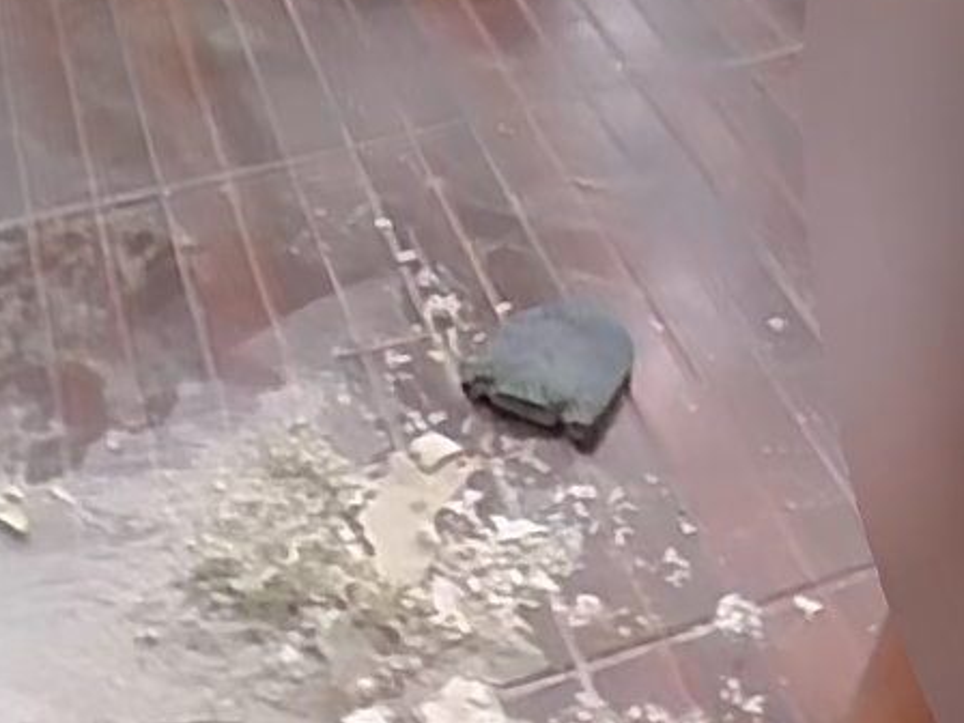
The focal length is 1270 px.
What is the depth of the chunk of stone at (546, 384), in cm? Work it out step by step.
Edge pixels: (463, 358), (614, 415)
Real size ≈ 8.5 cm
Apparent size = sqrt((614 - 463)^2 + (415 - 358)^2) = 161 px
Depth = focal length * real size / apparent size = 1270 * 8.5 / 161 = 67.0 cm
